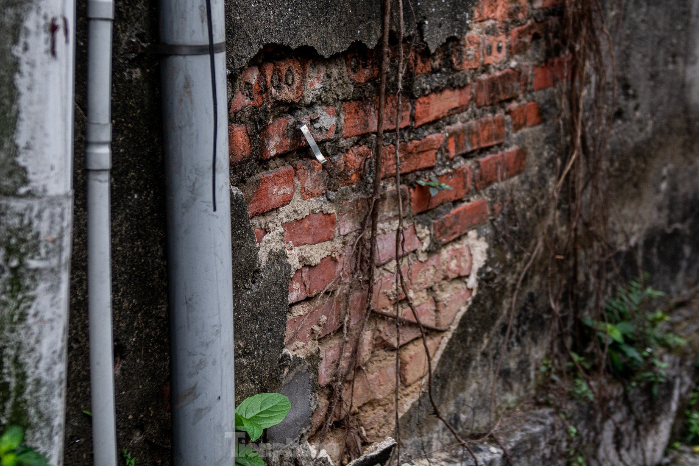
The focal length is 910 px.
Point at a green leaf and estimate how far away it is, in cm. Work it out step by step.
Position in the image: (265, 408)
Edges: (235, 412), (290, 406)
Span in the image = sqrt((290 - 235)**2 + (412 - 406)**2) = 55 px
Actual span ~ 9.0 cm
Depth = focal length * actual span / span in the image = 910 * 9.0 / 55 = 148.9 cm
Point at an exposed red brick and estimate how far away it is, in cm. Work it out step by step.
Position in the image: (292, 133)
Edges: (260, 145), (335, 115)
Span in the image = sqrt((335 - 260)**2 + (145 - 115)**2) = 81 px
Actual span ~ 14.2 cm
Depth = focal length * actual span / span in the image = 910 * 14.2 / 81 = 159.5 cm
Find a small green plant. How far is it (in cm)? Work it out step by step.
Position in the image: (633, 334)
Edges: (626, 284), (641, 384)
Span in the image = sqrt((641 - 626)**2 + (384 - 284)**2) = 101 px
Actual span ~ 27.3 cm
Depth = focal length * actual span / span in the image = 910 * 27.3 / 101 = 246.0 cm
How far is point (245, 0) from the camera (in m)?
1.45
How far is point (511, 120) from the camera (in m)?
2.06
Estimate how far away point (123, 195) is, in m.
1.35
